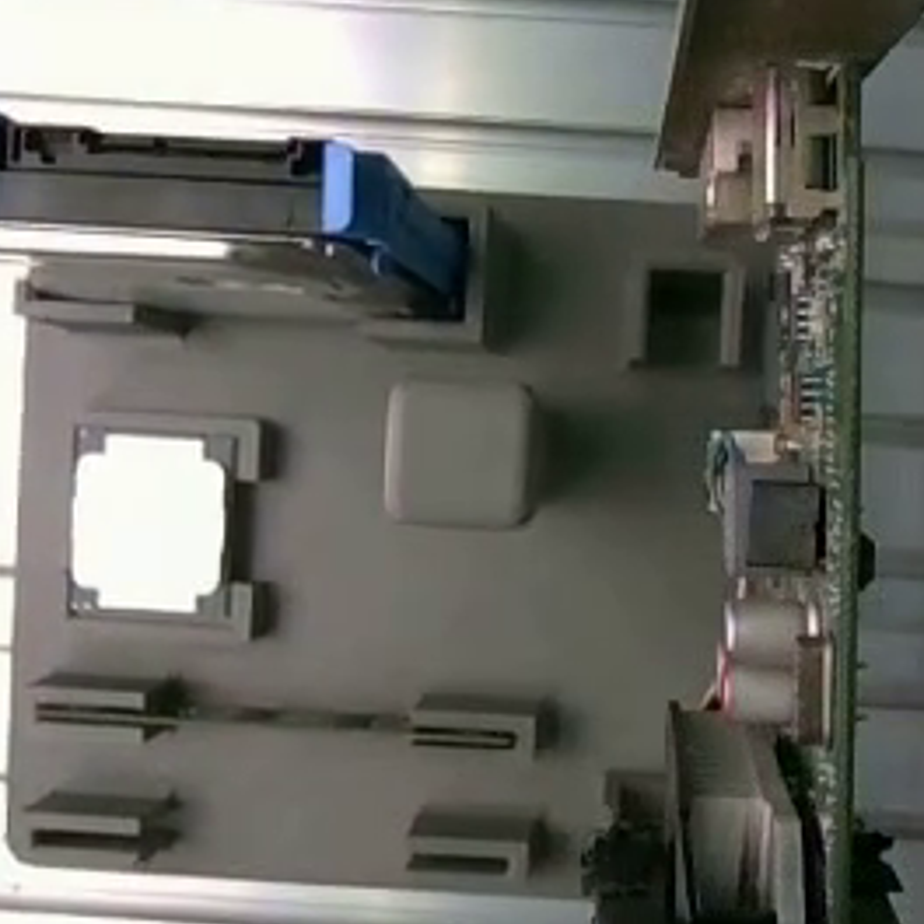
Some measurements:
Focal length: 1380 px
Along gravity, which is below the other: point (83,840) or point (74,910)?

point (74,910)

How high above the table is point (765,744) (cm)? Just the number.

26.9

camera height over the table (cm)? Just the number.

41.5

